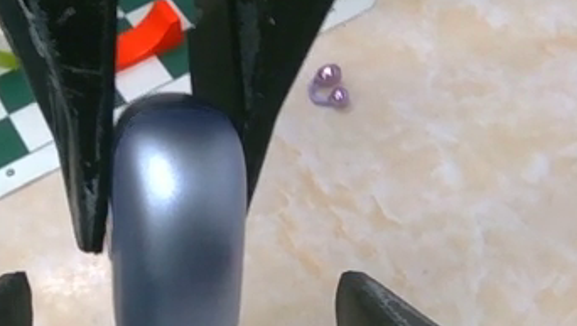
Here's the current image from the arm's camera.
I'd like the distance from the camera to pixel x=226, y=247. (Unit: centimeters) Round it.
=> 14
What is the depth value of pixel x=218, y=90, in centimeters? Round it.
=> 17
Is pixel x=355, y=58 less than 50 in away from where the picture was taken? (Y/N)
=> Y
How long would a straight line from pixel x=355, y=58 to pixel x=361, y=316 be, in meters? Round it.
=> 0.41
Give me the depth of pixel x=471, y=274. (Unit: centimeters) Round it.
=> 44
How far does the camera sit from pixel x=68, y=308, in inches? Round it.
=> 16
